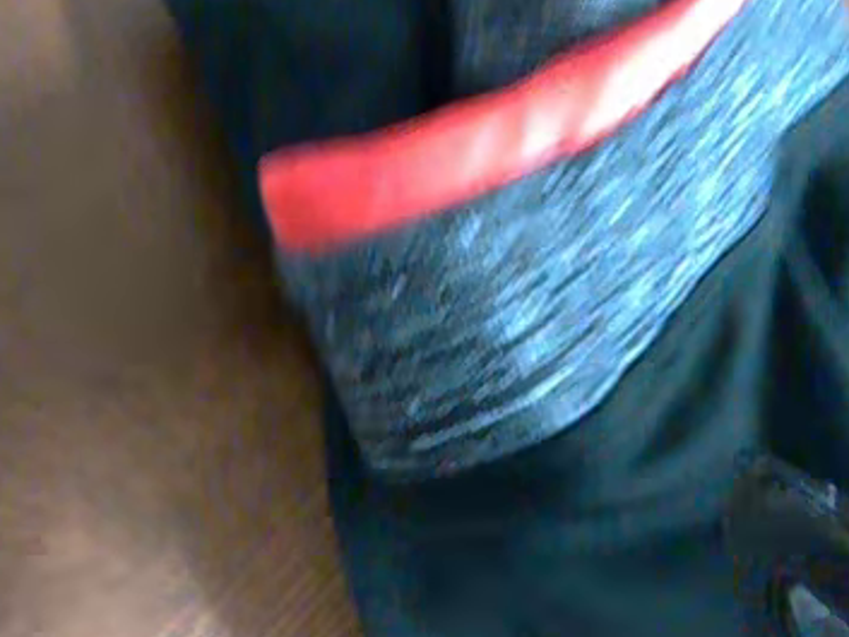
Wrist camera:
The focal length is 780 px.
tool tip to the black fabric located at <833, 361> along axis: 3.2 inches
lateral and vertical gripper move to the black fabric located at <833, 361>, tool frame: Right by 4.6 inches, then down by 1.6 inches
